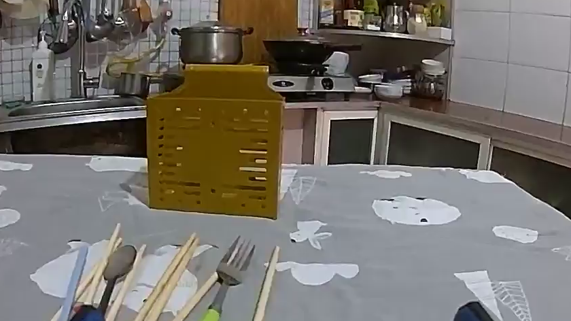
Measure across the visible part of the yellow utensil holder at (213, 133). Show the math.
True size ≈ 15.0 cm
Edges: (147, 137), (280, 142)
Apparent size = sqrt((280 - 147)^2 + (142 - 137)^2) = 133 px
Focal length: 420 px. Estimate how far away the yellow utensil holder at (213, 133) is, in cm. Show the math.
Distance from the camera = focal length * true size / apparent size = 420 * 15.0 / 133 = 47.4 cm
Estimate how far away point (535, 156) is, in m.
1.147
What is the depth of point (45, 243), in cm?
36.7
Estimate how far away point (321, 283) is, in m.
0.332
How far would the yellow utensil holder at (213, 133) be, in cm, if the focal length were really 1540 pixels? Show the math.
Distance from the camera = focal length * true size / apparent size = 1540 * 15.0 / 133 = 173.7 cm
